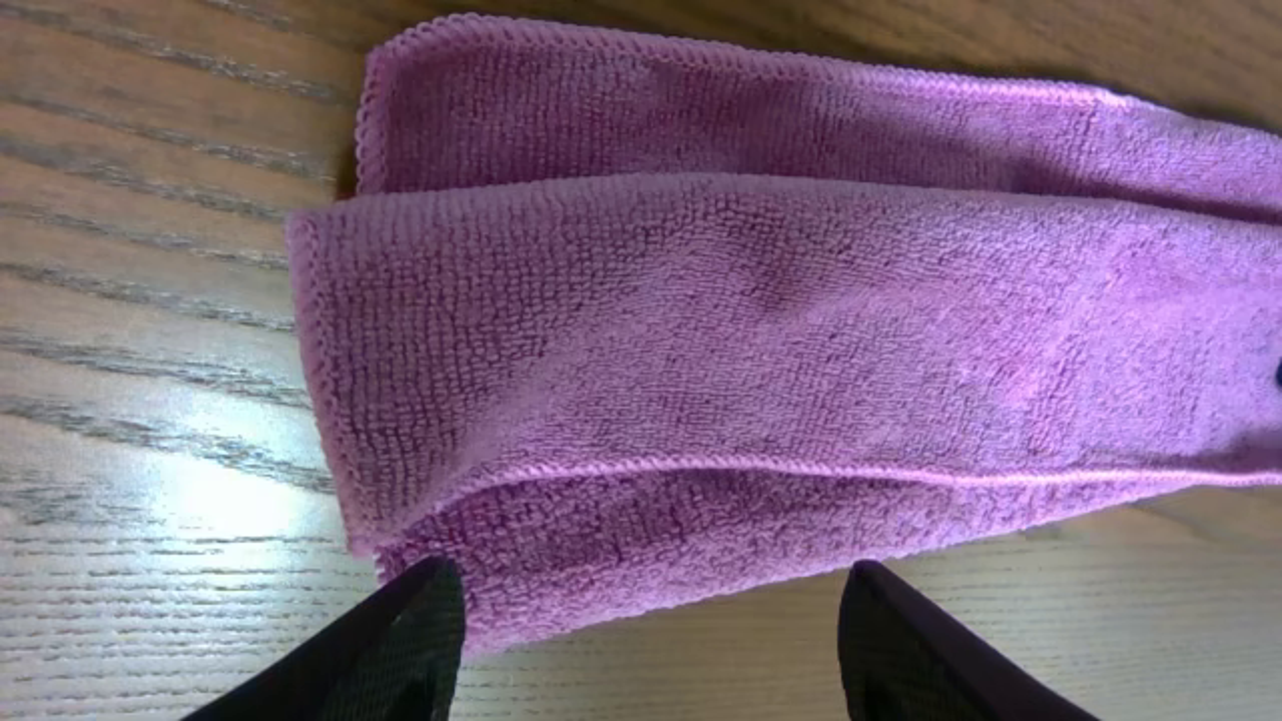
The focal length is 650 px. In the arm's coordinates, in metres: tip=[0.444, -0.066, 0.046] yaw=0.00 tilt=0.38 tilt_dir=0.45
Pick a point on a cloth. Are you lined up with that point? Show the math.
Cloth: pixel (768, 317)
Going straight down, the gripper lands at: (576, 476)
Gap right in the image ≈ 0.043 m
Gap up in the image ≈ 0.029 m
Image right, in the arm's axes = (cos(yaw), sin(yaw)) = (cos(0.00), sin(0.00)) = (1.000, 0.000)
Image up, in the arm's axes = (-sin(yaw), cos(yaw)) = (0.000, 1.000)
Move = gap right × image right + gap up × image up = 0.043 × (1.000, 0.000) + 0.029 × (0.000, 1.000) = (0.043, 0.029) m
Target = tip + move = (0.444, -0.066) + (0.043, 0.029) = (0.487, -0.037) m
Length of the move = √(0.043² + 0.029²) = 0.052 m
Lined up (within 0.02 m)? 0.052 ≥ 0.02, so no
